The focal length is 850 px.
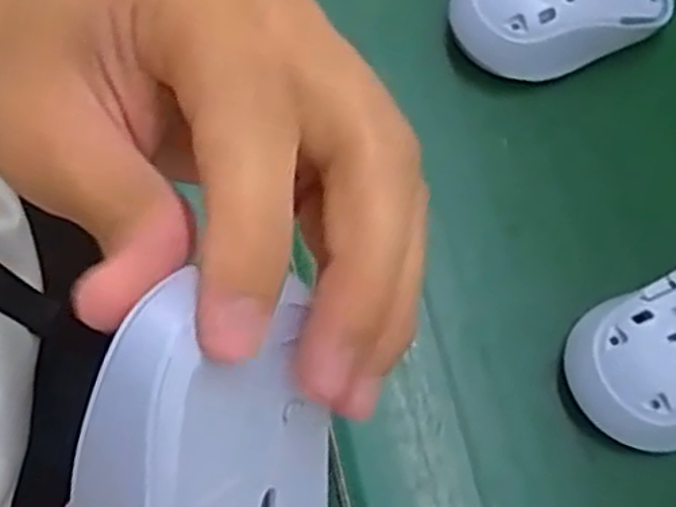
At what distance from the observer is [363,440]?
0.34m

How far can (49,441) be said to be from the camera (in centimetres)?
42.9

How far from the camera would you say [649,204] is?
40.0 centimetres

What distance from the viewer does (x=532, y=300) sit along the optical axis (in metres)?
0.38

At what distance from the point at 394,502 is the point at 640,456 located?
98 millimetres

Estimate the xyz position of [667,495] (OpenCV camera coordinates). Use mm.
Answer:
(126, 94, 333)

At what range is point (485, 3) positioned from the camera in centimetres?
39.9

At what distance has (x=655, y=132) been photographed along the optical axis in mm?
415

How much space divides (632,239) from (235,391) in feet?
0.91

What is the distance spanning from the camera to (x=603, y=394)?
1.095 ft

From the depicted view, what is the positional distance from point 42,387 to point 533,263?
260 millimetres

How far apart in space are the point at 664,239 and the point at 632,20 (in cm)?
9.9

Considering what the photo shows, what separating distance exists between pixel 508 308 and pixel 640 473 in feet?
0.28

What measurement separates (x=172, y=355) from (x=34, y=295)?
0.34 metres

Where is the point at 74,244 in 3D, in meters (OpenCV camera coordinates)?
(-0.153, -0.005, 0.481)

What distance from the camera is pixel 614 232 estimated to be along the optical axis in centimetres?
39.4

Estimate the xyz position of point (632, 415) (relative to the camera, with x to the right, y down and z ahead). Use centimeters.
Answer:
(11.1, 6.3, 32.9)

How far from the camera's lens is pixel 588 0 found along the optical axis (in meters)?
0.40
